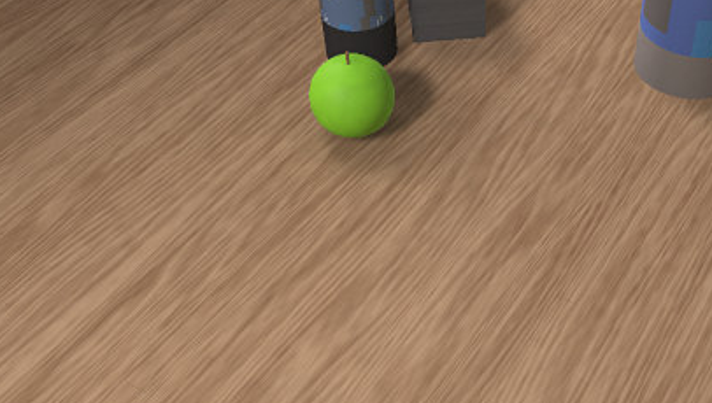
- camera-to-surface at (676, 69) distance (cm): 72.2
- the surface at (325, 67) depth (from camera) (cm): 71.1
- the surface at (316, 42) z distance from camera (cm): 82.8
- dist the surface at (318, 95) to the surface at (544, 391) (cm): 27.8
